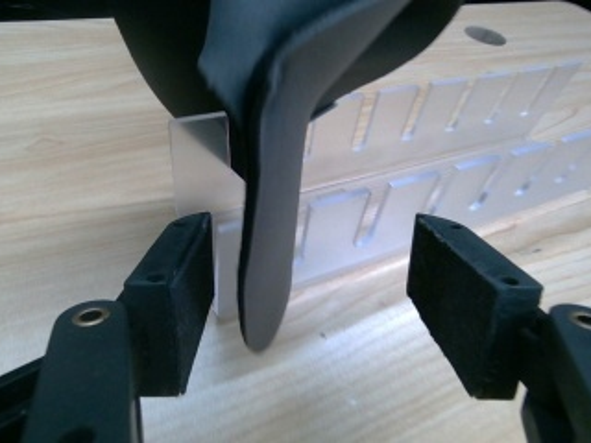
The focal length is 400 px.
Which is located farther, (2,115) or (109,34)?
(109,34)

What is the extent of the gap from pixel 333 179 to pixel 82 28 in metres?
0.273

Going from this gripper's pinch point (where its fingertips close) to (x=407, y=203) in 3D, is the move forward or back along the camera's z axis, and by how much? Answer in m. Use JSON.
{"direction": "forward", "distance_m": 0.076}

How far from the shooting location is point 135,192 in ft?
0.760

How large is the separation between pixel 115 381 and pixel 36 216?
197 mm

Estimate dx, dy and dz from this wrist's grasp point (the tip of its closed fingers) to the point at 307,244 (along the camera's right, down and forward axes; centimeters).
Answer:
(0.2, 0.4, 6.4)

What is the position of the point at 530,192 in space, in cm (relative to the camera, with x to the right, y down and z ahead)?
(14.4, -1.8, 25.1)

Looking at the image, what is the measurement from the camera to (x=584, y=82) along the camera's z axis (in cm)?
43.6

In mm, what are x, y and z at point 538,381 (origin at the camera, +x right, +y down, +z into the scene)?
(40, 26, 67)

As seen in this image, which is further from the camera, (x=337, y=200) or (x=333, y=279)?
(x=333, y=279)

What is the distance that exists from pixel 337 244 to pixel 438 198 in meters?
0.057

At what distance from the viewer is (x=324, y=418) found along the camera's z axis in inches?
6.62

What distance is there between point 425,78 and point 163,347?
1.249ft

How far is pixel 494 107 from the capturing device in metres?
0.284

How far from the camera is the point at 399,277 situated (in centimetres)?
22.3

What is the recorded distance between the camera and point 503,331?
7.2 cm

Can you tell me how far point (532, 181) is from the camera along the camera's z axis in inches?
9.42

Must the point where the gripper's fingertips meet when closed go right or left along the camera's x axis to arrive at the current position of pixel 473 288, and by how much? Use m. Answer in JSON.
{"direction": "right", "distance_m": 0.030}

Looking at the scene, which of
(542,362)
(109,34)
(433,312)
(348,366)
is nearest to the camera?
(542,362)

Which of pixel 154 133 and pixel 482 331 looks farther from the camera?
pixel 154 133

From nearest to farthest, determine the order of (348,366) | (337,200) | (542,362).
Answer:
(542,362), (337,200), (348,366)

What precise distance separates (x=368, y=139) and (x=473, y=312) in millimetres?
182

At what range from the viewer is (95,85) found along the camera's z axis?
293 millimetres

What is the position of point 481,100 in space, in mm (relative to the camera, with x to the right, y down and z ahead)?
(122, -80, 268)

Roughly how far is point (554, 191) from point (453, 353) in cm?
23.8

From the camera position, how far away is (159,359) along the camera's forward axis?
0.238ft

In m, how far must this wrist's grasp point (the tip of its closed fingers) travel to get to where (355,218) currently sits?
0.069
